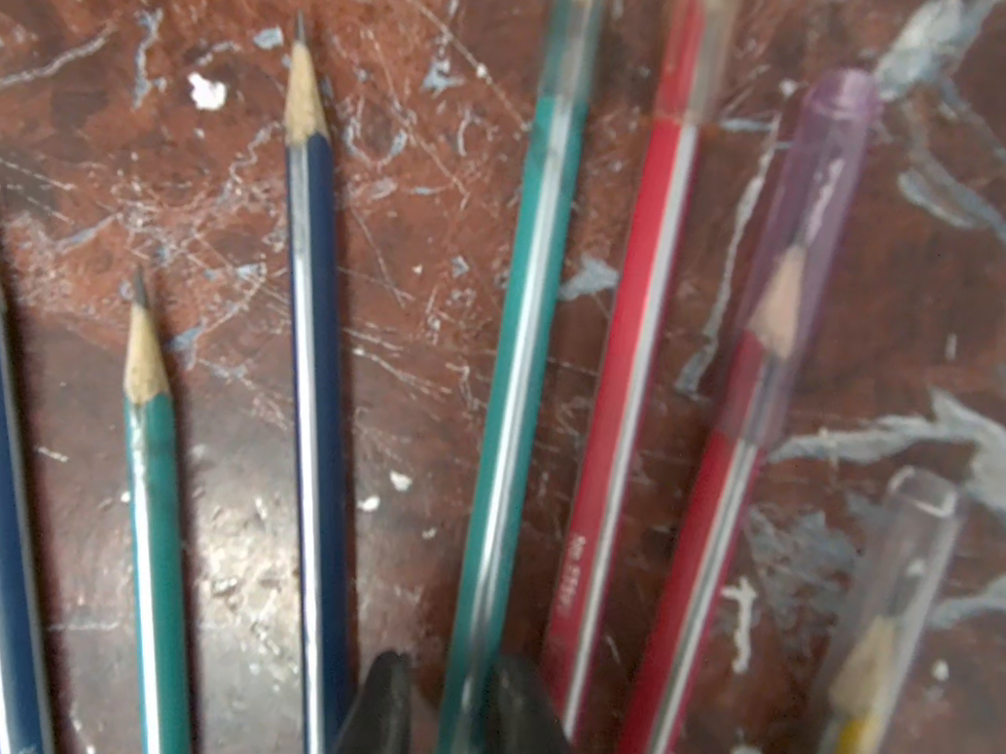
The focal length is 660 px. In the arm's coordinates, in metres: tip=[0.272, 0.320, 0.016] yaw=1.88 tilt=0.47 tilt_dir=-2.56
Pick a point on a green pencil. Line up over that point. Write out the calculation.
Green pencil: pixel (533, 223)
Spot straight below the gripper: (454, 672)
Gap right in the image ≈ 0.010 m
Gap up in the image ≈ 0.062 m
Image right, in the arm's axes = (cos(yaw), sin(yaw)) = (cos(1.88), sin(1.88)) = (-0.304, 0.953)
Image up, in the arm's axes = (-sin(yaw), cos(yaw)) = (-0.953, -0.304)
Move = gap right × image right + gap up × image up = 0.010 × (-0.304, 0.953) + 0.062 × (-0.953, -0.304) = (-0.062, -0.009) m
New position = tip + move = (0.272, 0.320) + (-0.062, -0.009) = (0.210, 0.311) m
Distance to move = √((-0.062)² + (-0.009)²) = 0.063 m
Lined up to begin with (within 0.02 m)? 0.063 ≥ 0.02, so no
